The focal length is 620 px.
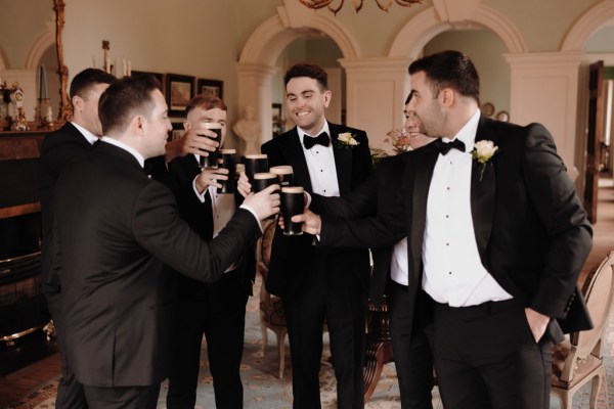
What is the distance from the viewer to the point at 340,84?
577 inches

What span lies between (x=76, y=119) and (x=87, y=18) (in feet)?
11.8

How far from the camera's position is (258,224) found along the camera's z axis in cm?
225

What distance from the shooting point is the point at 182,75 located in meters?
7.96

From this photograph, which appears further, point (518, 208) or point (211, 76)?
point (211, 76)

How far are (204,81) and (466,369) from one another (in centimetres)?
706

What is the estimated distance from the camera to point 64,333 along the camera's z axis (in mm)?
2154

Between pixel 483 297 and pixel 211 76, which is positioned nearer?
pixel 483 297

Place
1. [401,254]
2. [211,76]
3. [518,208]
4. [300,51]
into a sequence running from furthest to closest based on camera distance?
1. [300,51]
2. [211,76]
3. [401,254]
4. [518,208]

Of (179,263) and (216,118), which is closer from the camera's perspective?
(179,263)

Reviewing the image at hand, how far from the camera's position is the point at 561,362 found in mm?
3219

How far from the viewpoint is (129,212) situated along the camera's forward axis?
1952 millimetres

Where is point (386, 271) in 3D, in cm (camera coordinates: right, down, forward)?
(34, 28, 264)

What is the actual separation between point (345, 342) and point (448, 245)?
3.01 feet

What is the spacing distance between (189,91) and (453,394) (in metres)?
6.61

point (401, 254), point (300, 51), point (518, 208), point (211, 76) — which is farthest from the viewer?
point (300, 51)

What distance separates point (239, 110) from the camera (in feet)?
32.0

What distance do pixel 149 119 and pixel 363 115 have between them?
741cm

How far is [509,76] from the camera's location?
544 inches

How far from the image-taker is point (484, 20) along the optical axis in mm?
8578

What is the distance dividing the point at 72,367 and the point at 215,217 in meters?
0.99

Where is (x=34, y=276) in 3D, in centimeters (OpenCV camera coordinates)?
(-230, 61, 526)

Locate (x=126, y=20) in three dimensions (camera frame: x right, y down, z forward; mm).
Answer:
(-1974, -2007, 6820)
